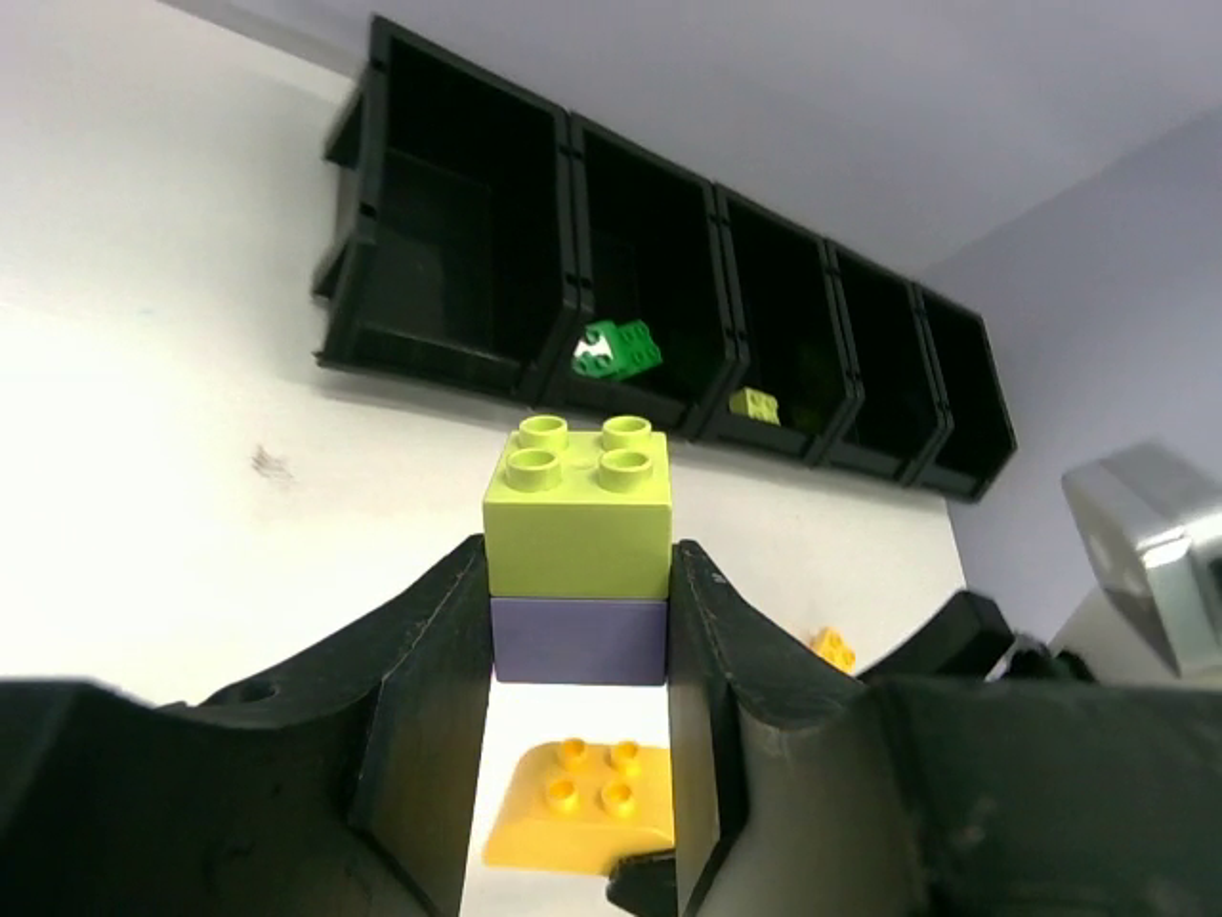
where is the glossy lime brick located at (575, 501) relative to the purple brick located at (548, 640) in camera left/right, up/down, forward/back terms?
Answer:
Right: 5 mm, up: 25 mm and back: 12 mm
Is the glossy lime brick located at (575, 501) too wide for the jaws at an opening of 58 mm? (Y/N)
Answer:
N
